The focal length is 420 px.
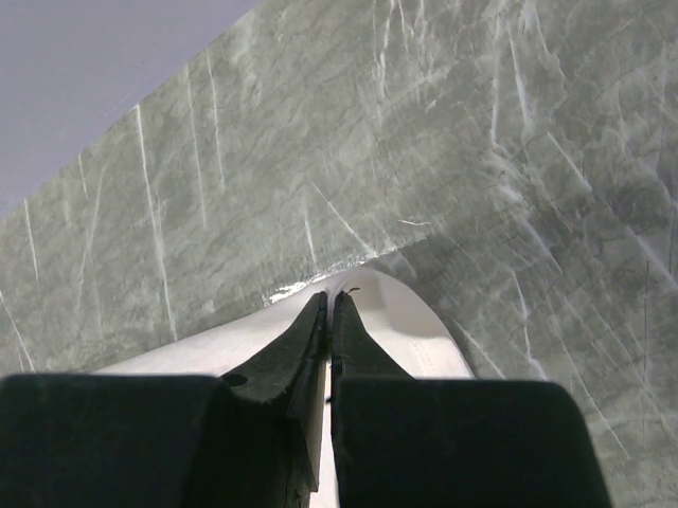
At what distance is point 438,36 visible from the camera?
169mm

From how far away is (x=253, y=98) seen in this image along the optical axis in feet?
0.70

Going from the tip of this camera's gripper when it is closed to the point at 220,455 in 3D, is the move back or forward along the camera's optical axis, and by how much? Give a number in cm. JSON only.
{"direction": "back", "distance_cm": 11.4}

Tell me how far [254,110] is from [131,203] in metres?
0.11

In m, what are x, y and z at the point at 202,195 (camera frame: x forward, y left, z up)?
(0.238, 0.083, 0.033)

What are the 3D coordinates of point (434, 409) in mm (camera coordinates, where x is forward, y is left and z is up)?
(32, -7, -12)

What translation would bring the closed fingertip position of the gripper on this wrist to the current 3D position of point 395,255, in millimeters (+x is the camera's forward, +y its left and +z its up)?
(41, -27, 17)

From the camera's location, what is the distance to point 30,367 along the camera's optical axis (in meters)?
0.35

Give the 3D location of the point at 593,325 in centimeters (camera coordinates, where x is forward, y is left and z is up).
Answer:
(15.8, -9.4, -2.8)

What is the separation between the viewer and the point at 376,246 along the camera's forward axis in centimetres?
19.4

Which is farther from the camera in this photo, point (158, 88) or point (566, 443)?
point (158, 88)

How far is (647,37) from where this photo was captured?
13.9cm

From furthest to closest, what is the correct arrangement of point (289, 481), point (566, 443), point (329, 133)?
point (329, 133) → point (289, 481) → point (566, 443)

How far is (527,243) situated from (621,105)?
58 mm

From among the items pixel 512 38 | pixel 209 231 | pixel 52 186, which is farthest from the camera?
pixel 52 186

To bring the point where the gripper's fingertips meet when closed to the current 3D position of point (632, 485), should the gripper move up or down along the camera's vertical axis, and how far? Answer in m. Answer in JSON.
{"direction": "down", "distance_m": 0.072}

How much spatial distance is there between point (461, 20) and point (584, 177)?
0.08 meters

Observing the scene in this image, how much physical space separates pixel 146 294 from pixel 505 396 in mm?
280

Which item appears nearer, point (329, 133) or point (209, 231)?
point (329, 133)

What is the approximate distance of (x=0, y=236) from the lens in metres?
0.35

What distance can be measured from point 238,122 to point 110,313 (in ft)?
0.57

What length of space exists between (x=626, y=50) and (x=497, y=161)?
0.180 feet

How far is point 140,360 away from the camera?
0.933 ft

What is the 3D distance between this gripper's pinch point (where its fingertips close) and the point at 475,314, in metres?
0.07

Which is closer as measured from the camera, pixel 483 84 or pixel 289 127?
pixel 483 84

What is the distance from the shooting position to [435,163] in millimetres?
177

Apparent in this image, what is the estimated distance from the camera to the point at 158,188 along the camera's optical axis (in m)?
0.25
